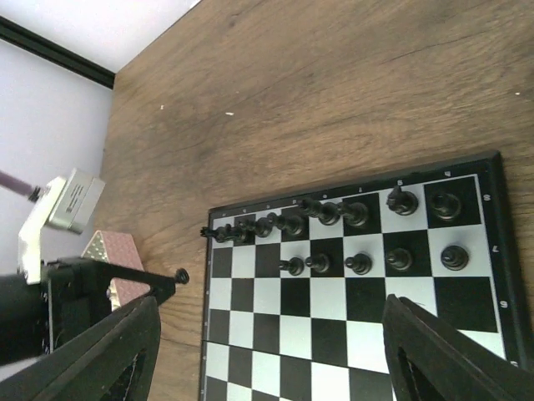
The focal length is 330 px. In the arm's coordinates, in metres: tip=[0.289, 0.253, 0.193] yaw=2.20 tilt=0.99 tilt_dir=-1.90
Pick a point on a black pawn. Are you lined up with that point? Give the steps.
Black pawn: at (455, 258)
Spot straight below the gripper: (434, 313)
Error right in the image: about 0.019 m
Error up in the image: about 0.032 m
Image right, in the arm's axes = (cos(yaw), sin(yaw)) = (cos(2.20), sin(2.20)) = (-0.589, 0.808)
Image up, in the arm's axes = (-sin(yaw), cos(yaw)) = (-0.808, -0.589)
Move = error right * image right + error up * image up = 0.019 * (-0.589, 0.808) + 0.032 * (-0.808, -0.589) = (-0.037, -0.003) m
Goal = tip + move = (0.289, 0.253) + (-0.037, -0.003) = (0.252, 0.250) m
Distance to move = sqrt((-0.037)^2 + (-0.003)^2) = 0.037 m
Lined up (within 0.02 m)? 0.037 >= 0.02, so no
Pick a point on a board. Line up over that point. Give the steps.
Board: at (286, 337)
Spot straight below the gripper: (434, 313)
Error right in the image: about -0.119 m
Error up in the image: about -0.021 m
Image right, in the arm's axes = (cos(yaw), sin(yaw)) = (cos(2.20), sin(2.20)) = (-0.589, 0.808)
Image up, in the arm's axes = (-sin(yaw), cos(yaw)) = (-0.808, -0.589)
Move = error right * image right + error up * image up = -0.119 * (-0.589, 0.808) + (-0.021) * (-0.808, -0.589) = (0.087, -0.084) m
Goal = tip + move = (0.289, 0.253) + (0.087, -0.084) = (0.376, 0.169) m
Distance to move = sqrt(0.087^2 + (-0.084)^2) = 0.121 m
Lined up before the move (within 0.02 m)? 0.121 >= 0.02, so no
